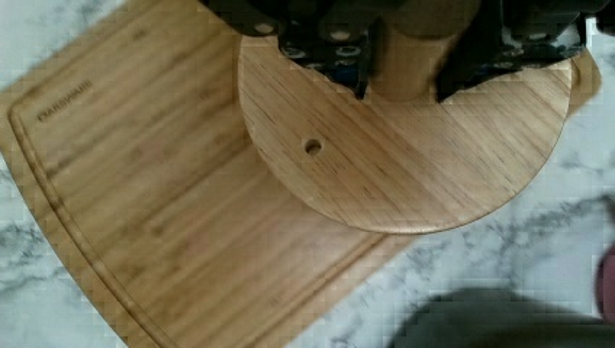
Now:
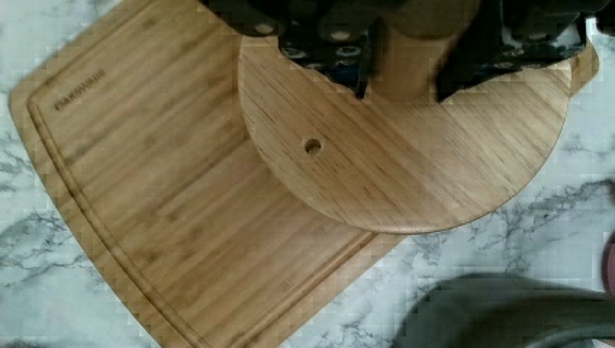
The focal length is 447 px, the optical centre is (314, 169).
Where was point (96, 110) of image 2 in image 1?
[82, 121]
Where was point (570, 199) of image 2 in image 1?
[566, 215]
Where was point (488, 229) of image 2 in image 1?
[482, 245]
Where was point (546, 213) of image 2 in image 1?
[541, 229]
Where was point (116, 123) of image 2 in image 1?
[103, 134]
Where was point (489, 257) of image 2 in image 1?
[483, 273]
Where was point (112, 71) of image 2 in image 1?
[99, 81]
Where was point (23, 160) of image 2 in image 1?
[2, 170]
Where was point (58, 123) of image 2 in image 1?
[41, 135]
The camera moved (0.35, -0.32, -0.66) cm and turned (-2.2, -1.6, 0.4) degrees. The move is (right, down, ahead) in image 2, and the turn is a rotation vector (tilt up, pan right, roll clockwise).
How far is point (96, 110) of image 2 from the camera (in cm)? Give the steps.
Match in image 1: (82, 121)
Lens distortion: small
Without the rotation = (82, 121) rotated by (2.2, 1.6, -0.4) degrees = (96, 106)
Disparity in y = 106 - 110 = -4 px, too small to triangulate
Estimated depth ≈ 36.8 cm
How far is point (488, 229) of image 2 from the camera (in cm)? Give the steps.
Match in image 1: (482, 245)
Lens distortion: small
Without the rotation = (482, 245) rotated by (2.2, 1.6, -0.4) degrees = (496, 227)
Disparity in x = 496 - 488 = 8 px, too small to triangulate
Estimated depth ≈ 36.2 cm
